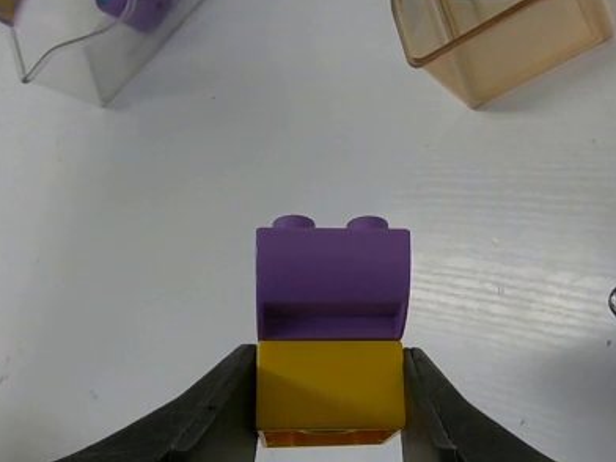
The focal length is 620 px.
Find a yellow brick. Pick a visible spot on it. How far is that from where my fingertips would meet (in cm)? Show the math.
Where the fingertips would meet: pixel (330, 362), depth ≈ 14.9 cm
Yellow brick: pixel (326, 390), depth ≈ 12.9 cm
Ahead = object depth - fingertip depth = 12.9 - 14.9 = -2.0 cm
Right of the fingertips ≈ 0.0 cm
Down from the fingertips ≈ 0.3 cm
Total distance = √(ahead² + right² + down²) = √((-2.0)² + 0.0² + 0.3²) = 2.0 cm
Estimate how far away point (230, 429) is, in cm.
10.9
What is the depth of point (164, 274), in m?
0.417
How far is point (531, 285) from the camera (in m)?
0.287
